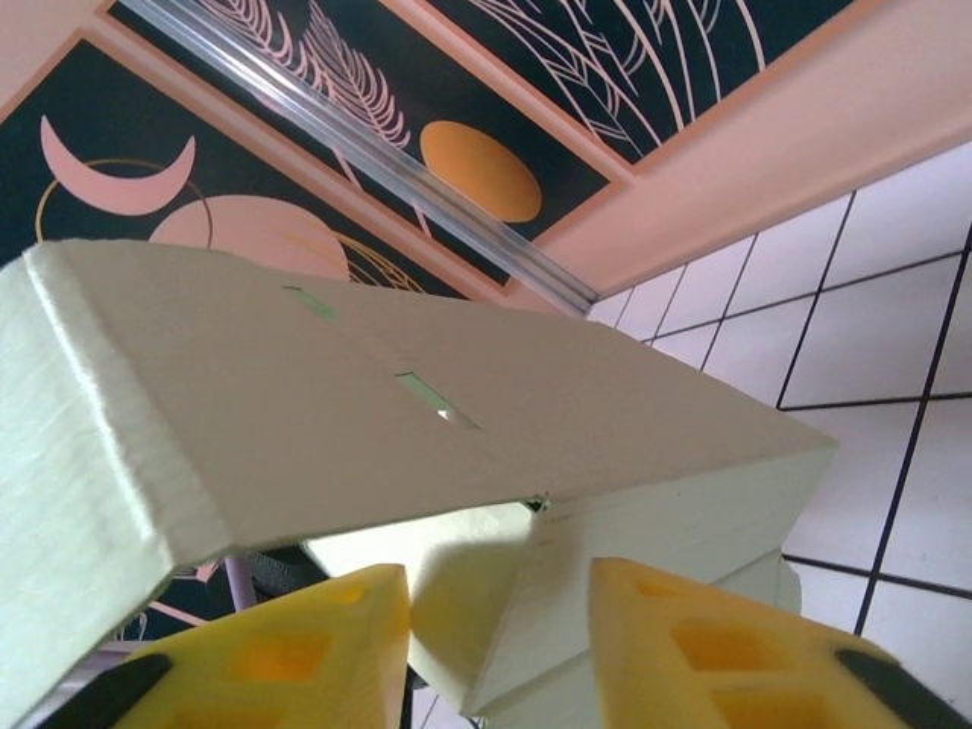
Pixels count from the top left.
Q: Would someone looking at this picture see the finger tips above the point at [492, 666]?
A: Yes
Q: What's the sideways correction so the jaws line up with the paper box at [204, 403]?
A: Left 36 mm
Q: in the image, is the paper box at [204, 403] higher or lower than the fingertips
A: Higher
